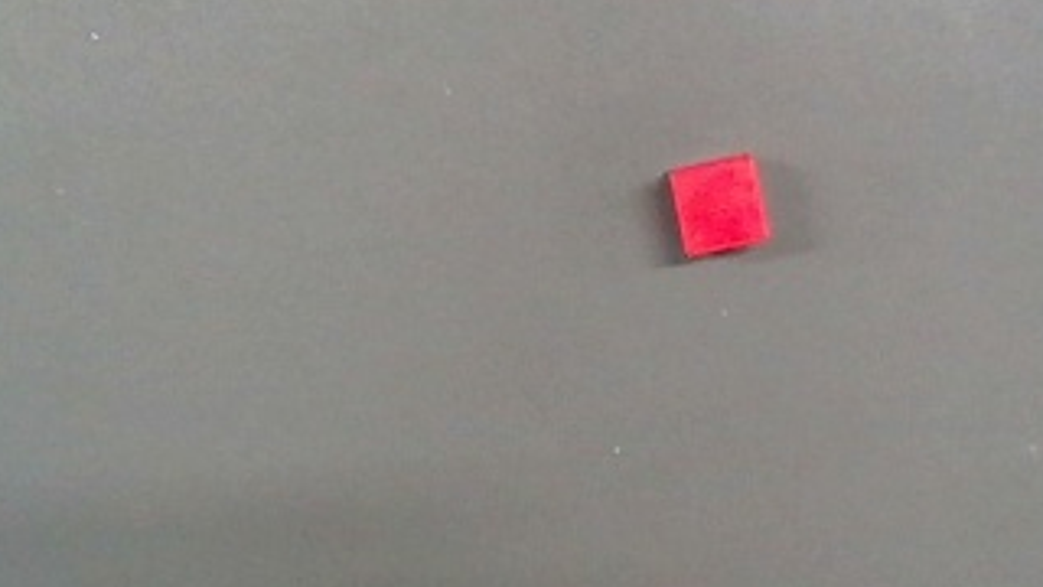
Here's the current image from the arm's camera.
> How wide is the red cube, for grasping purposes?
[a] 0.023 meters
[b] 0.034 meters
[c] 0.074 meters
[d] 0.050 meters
b
